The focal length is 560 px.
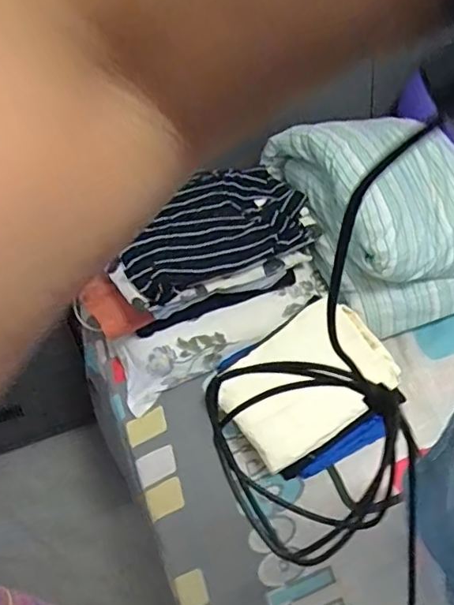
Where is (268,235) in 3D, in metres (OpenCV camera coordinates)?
(0.081, -0.125, 1.083)

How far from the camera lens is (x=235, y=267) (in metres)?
1.066

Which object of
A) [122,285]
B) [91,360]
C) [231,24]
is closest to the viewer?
[231,24]

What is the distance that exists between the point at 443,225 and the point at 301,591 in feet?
2.388

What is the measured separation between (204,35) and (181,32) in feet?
0.066

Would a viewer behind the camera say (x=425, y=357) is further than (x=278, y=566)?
Yes

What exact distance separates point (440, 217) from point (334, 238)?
21.2cm

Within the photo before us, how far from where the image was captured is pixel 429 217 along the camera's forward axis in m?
1.090

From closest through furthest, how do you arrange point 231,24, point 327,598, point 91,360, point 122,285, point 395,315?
point 231,24 → point 327,598 → point 122,285 → point 395,315 → point 91,360

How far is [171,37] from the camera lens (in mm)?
280

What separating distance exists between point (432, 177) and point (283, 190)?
0.307 metres

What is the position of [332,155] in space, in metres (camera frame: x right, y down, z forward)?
(0.202, -0.278, 1.100)

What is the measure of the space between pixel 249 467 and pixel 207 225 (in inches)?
18.06

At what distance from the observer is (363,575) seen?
0.839 m

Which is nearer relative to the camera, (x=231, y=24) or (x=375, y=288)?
(x=231, y=24)

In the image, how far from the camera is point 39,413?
1.512m

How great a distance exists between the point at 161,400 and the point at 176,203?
1.233 ft

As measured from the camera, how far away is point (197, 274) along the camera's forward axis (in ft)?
3.358

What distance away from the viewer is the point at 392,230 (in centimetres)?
103.7

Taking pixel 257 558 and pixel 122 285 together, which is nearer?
pixel 257 558

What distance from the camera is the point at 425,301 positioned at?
114.5cm

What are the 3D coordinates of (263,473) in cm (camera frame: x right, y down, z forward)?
(6.3, 30.0, 95.7)

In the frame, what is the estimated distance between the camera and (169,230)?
105.6 cm
